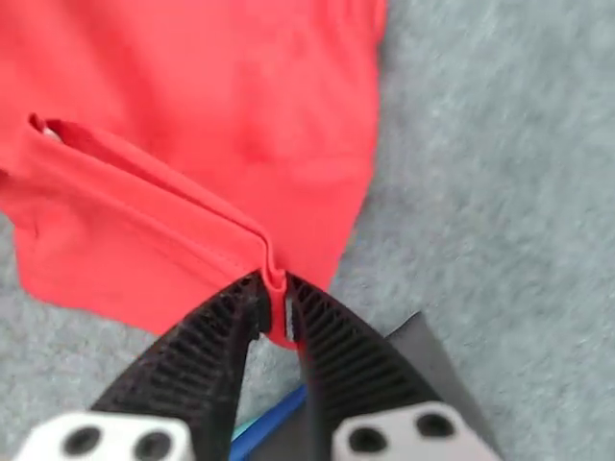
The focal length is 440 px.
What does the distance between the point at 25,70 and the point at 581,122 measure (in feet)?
0.960

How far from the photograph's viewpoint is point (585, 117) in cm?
25.6

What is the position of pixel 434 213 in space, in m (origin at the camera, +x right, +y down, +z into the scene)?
(0.076, -0.006, 0.248)

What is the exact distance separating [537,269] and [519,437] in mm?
113

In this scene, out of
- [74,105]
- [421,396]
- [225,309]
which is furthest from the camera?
[74,105]

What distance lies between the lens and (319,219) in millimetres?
207

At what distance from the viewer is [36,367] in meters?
0.223

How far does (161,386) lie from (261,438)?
0.156m

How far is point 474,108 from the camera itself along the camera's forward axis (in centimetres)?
24.3

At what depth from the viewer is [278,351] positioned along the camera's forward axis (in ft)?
0.797

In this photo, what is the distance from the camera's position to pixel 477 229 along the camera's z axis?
0.834ft

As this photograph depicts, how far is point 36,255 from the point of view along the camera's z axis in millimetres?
198

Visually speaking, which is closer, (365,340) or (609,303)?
(365,340)

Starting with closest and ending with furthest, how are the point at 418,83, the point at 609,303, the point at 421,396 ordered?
1. the point at 421,396
2. the point at 418,83
3. the point at 609,303

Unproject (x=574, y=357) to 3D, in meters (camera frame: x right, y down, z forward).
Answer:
(0.176, 0.086, 0.282)

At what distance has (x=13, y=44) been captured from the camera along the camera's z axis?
19.2cm

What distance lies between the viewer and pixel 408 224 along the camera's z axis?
24.6 cm

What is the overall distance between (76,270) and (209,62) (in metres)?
0.114

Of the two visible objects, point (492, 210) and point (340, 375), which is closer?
point (340, 375)

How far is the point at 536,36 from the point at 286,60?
0.143 meters

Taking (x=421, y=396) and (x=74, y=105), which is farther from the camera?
(x=74, y=105)

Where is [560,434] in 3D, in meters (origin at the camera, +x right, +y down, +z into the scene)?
(0.174, 0.141, 0.293)

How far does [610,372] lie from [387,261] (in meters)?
0.180
